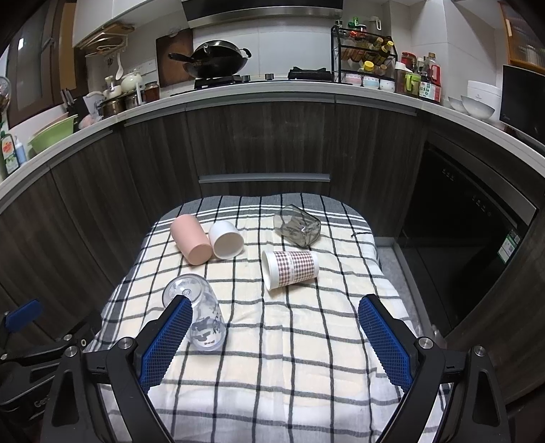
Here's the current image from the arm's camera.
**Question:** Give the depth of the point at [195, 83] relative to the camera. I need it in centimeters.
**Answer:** 88.2 cm.

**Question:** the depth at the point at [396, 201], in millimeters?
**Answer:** 940 mm.

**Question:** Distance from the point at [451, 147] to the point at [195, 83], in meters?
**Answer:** 1.128 m.

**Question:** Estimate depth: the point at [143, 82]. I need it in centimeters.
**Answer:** 108.1 cm.

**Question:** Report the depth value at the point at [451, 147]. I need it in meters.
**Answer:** 0.540 m.

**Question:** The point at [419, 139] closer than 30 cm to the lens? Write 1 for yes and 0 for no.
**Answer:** 0

